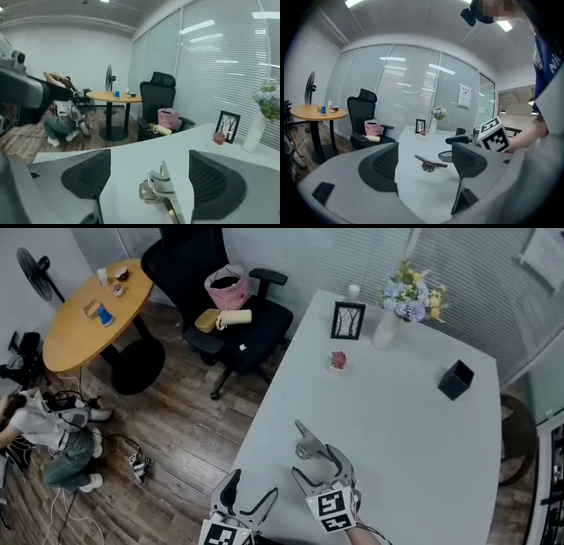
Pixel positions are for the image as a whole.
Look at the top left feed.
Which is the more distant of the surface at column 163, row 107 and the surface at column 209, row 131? the surface at column 163, row 107
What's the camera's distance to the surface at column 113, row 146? 4.6 ft
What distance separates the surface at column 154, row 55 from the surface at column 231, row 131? 6.0 ft
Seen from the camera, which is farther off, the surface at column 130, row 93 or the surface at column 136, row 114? the surface at column 136, row 114
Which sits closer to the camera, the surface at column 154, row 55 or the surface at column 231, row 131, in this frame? the surface at column 231, row 131
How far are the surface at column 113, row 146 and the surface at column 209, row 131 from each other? 4.3 ft
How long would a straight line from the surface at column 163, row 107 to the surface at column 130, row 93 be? 2.2 ft
